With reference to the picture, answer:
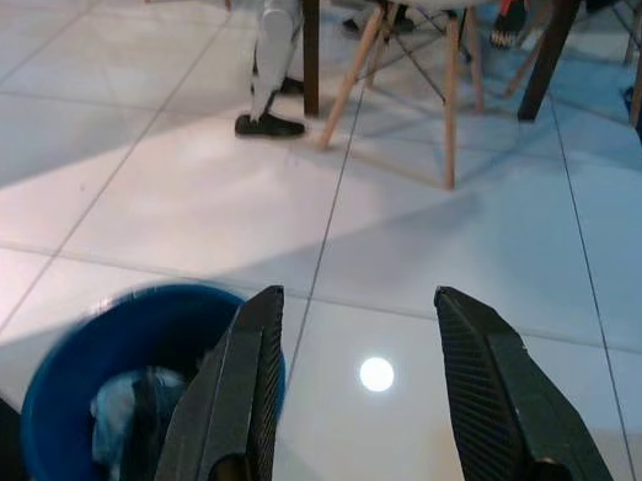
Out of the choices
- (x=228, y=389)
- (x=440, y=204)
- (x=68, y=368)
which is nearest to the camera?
(x=228, y=389)

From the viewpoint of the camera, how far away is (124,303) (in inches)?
24.04

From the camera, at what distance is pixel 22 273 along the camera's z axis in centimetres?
99.6

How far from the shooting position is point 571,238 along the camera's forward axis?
1.04 meters

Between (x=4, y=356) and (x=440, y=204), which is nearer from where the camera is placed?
(x=4, y=356)

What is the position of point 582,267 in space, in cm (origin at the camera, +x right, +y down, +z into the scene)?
(51.5, 5.3, 99.5)

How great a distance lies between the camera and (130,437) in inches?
23.59

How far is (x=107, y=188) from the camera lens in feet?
3.79

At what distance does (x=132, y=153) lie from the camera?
4.063 feet

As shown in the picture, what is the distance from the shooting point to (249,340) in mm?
80

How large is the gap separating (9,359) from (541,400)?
1.01 metres

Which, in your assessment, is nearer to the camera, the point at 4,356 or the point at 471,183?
the point at 4,356

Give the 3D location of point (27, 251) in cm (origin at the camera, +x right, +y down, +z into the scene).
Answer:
(-61.1, 2.3, 103.4)

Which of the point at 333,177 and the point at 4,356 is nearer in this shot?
the point at 4,356

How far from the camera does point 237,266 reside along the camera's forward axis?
1.00m

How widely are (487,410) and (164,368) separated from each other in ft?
2.25

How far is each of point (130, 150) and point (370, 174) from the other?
59.8 cm

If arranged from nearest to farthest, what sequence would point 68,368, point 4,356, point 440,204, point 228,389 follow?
point 228,389 → point 68,368 → point 4,356 → point 440,204

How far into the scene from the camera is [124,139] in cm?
127.2

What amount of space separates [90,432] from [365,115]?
100.1cm

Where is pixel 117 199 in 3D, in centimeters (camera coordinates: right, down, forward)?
(-46.1, -9.2, 113.0)
